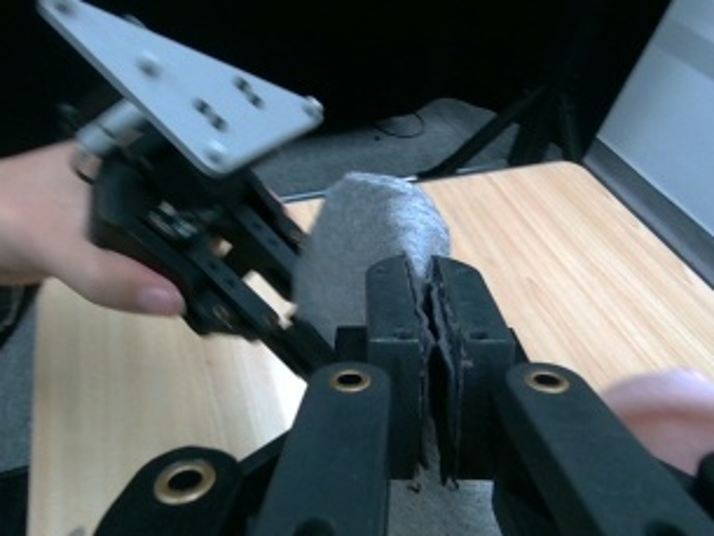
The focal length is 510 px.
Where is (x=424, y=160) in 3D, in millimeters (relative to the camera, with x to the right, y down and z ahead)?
(222, -350, 1642)

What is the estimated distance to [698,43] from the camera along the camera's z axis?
1319 mm

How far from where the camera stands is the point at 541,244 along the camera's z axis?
0.518 m

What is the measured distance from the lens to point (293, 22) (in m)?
1.335

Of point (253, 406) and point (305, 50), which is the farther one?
point (305, 50)

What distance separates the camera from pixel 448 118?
1.825 m

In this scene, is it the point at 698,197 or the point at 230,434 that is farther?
the point at 698,197

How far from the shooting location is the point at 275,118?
188 mm

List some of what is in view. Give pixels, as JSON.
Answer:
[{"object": "cloth", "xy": [373, 221]}]

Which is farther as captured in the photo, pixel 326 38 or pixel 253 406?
pixel 326 38

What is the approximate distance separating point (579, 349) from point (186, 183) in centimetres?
36.1

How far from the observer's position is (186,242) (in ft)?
0.684

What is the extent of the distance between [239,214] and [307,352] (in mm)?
69

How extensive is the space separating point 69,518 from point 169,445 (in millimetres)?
66

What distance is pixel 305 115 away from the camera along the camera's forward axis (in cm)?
19.7

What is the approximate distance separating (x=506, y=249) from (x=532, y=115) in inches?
45.20

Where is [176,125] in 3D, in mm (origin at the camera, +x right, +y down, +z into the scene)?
(-57, -45, 163)

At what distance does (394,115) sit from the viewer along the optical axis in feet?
5.564
